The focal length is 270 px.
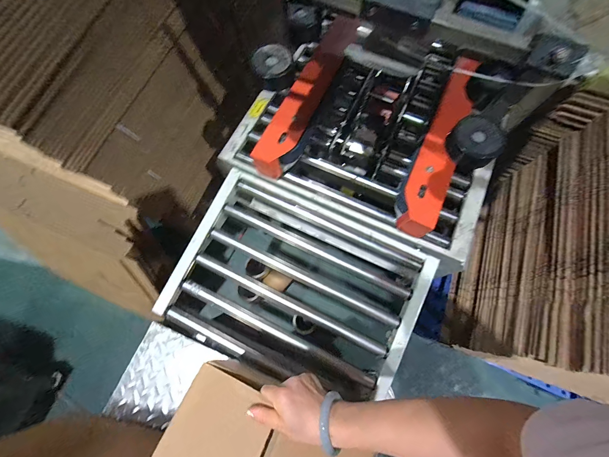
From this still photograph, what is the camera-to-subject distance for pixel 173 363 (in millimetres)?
701

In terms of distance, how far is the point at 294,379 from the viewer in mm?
384

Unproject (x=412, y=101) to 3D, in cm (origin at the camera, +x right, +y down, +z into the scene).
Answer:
(33.5, -39.6, 85.3)

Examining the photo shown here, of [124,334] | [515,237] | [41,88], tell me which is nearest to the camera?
[41,88]

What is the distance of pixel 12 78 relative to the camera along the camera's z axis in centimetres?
40.8

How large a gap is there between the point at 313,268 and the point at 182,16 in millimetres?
678

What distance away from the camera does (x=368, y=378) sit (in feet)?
2.089

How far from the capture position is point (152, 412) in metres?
0.671

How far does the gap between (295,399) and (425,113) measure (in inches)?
33.48

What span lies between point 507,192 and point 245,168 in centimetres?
83.7

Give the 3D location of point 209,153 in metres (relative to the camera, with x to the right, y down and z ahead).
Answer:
(-0.328, -0.259, 0.950)

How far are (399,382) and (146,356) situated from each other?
3.015 feet

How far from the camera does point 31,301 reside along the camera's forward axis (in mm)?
1209

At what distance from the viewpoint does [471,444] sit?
290mm

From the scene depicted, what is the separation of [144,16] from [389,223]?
706 millimetres

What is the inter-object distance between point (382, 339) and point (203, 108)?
82.2 cm

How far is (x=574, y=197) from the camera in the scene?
62.8 centimetres

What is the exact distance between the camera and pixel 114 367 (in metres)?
1.253

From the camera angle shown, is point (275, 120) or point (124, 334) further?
point (124, 334)

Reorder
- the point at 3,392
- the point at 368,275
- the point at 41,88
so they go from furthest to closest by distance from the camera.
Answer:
the point at 3,392 → the point at 368,275 → the point at 41,88

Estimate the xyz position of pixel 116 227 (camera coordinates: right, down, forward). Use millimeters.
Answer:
(-506, -3, 735)

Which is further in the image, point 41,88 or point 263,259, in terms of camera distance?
point 263,259

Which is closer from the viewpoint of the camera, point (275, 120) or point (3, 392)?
point (275, 120)
